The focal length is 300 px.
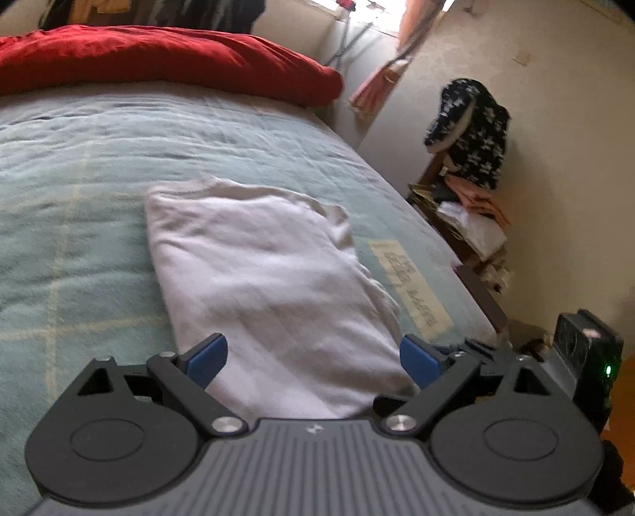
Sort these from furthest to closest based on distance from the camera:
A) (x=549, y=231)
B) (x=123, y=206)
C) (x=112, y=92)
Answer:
1. (x=549, y=231)
2. (x=112, y=92)
3. (x=123, y=206)

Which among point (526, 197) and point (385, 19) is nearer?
point (526, 197)

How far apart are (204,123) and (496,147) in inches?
44.36

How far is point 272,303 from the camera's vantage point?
0.754 ft

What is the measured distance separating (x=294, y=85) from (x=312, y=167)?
0.425 metres

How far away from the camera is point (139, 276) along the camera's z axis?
214mm

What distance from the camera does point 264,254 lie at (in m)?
0.263

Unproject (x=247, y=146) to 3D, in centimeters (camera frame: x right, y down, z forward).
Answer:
(-11.6, -20.8, 46.5)

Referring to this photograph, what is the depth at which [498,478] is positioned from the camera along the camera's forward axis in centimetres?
3.6

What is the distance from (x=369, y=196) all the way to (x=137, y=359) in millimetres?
468

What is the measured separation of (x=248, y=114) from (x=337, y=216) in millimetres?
399

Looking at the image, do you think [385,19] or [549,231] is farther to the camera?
[385,19]

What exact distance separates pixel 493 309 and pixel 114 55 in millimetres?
973

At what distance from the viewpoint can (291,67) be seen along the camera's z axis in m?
0.717

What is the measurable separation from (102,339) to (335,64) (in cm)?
256.6

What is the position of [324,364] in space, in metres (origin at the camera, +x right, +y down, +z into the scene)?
(0.007, 0.075, 0.227)

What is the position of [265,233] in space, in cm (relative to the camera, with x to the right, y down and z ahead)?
(-4.8, -3.4, 28.1)

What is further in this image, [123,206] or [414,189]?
[414,189]

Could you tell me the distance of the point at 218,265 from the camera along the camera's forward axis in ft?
0.751

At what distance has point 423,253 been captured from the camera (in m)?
0.482

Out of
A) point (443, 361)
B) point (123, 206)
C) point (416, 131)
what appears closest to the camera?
point (443, 361)

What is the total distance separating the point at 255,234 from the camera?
0.275m

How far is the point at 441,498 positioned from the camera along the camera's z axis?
3.5 centimetres
